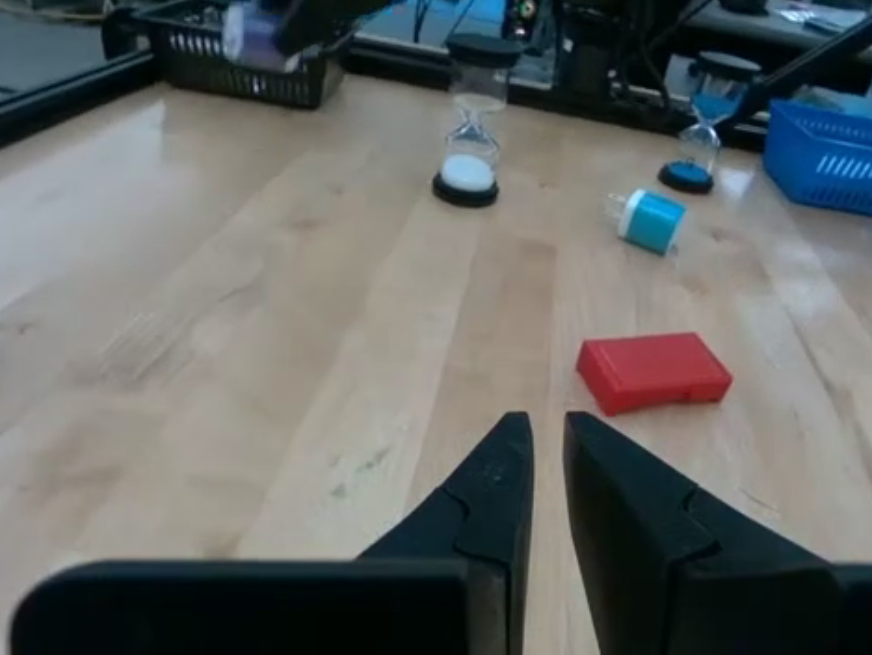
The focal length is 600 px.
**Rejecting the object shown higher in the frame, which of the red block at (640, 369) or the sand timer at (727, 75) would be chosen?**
The red block.

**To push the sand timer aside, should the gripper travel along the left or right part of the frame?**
Right.

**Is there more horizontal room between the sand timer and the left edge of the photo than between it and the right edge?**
Yes.

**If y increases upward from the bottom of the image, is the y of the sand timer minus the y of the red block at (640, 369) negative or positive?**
Positive.

